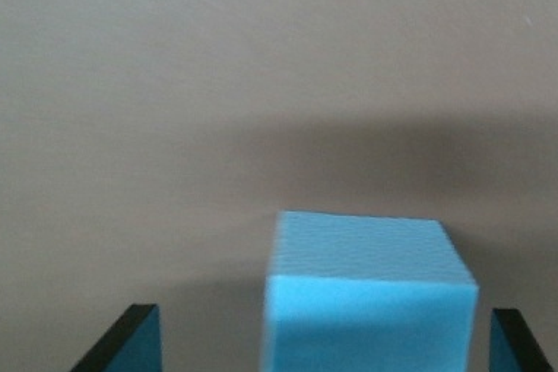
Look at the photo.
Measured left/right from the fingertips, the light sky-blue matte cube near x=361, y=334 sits 10 mm to the right.
